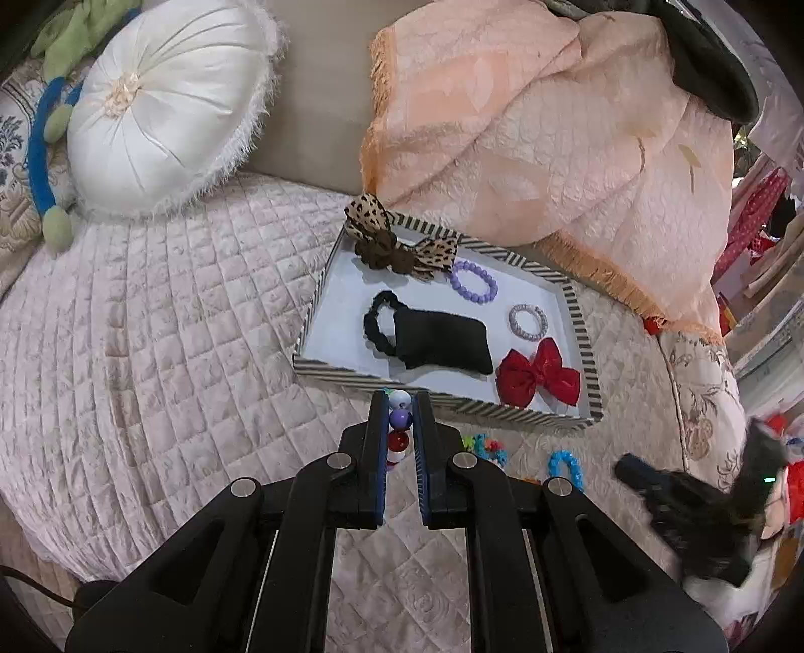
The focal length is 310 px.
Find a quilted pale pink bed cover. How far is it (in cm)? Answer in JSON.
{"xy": [166, 342], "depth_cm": 23.8}
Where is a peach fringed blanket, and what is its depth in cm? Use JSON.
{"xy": [553, 126], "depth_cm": 32.6}
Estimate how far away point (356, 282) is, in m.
0.34
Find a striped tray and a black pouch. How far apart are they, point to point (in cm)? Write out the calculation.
Striped tray: pixel (442, 397), depth ~ 25.6 cm
Black pouch: pixel (442, 344), depth ~ 28.0 cm
Gap in the image plane ~ 4.4 cm
Depth gap = 28.0 - 25.6 = 2.4 cm
Straight-line distance = sqrt(gap in the image plane**2 + depth gap**2) = sqrt(4.4**2 + 2.4**2) = 5.0 cm
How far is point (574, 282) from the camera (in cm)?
48.8
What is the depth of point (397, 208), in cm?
43.6
